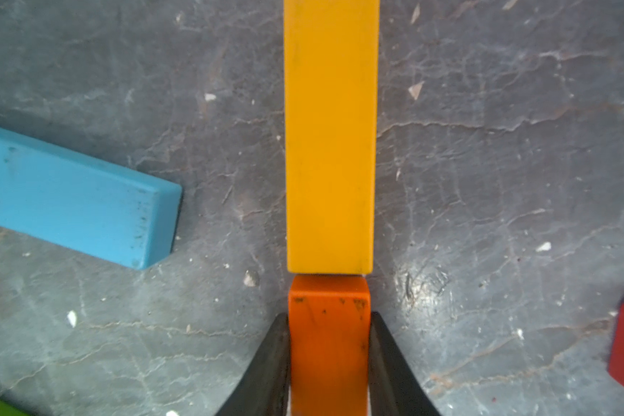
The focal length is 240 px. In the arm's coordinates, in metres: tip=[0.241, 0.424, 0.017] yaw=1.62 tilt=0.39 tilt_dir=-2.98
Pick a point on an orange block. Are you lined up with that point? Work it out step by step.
Orange block: at (327, 301)
Spot straight below the gripper: (331, 332)
Gap right in the image ≈ -0.001 m
Gap up in the image ≈ 0.018 m
Image right, in the arm's axes = (cos(yaw), sin(yaw)) = (cos(1.62), sin(1.62)) = (-0.049, 0.999)
Image up, in the arm's axes = (-sin(yaw), cos(yaw)) = (-0.999, -0.049)
Move = gap right · image right + gap up · image up = -0.001 · (-0.049, 0.999) + 0.018 · (-0.999, -0.049) = (-0.018, -0.002) m
New position = tip + move = (0.241, 0.424) + (-0.018, -0.002) = (0.223, 0.422) m
Length of the move = √((-0.018)² + (-0.002)²) = 0.018 m
Lined up (within 0.02 m)? 0.018 < 0.02, so yes
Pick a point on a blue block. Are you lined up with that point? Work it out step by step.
Blue block: at (78, 202)
Spot straight below the gripper: (331, 332)
Gap right in the image ≈ -0.088 m
Gap up in the image ≈ 0.048 m
Image right, in the arm's axes = (cos(yaw), sin(yaw)) = (cos(1.62), sin(1.62)) = (-0.049, 0.999)
Image up, in the arm's axes = (-sin(yaw), cos(yaw)) = (-0.999, -0.049)
Move = gap right · image right + gap up · image up = -0.088 · (-0.049, 0.999) + 0.048 · (-0.999, -0.049) = (-0.044, -0.090) m
New position = tip + move = (0.241, 0.424) + (-0.044, -0.090) = (0.197, 0.334) m
Length of the move = √((-0.044)² + (-0.090)²) = 0.100 m
Lined up (within 0.02 m)? 0.100 ≥ 0.02, so no
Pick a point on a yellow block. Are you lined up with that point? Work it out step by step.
Yellow block: at (330, 15)
Spot straight below the gripper: (331, 332)
Gap right in the image ≈ 0.000 m
Gap up in the image ≈ 0.102 m
Image right, in the arm's axes = (cos(yaw), sin(yaw)) = (cos(1.62), sin(1.62)) = (-0.049, 0.999)
Image up, in the arm's axes = (-sin(yaw), cos(yaw)) = (-0.999, -0.049)
Move = gap right · image right + gap up · image up = 0.000 · (-0.049, 0.999) + 0.102 · (-0.999, -0.049) = (-0.102, -0.005) m
New position = tip + move = (0.241, 0.424) + (-0.102, -0.005) = (0.139, 0.419) m
Length of the move = √((-0.102)² + (-0.005)²) = 0.102 m
Lined up (within 0.02 m)? 0.102 ≥ 0.02, so no
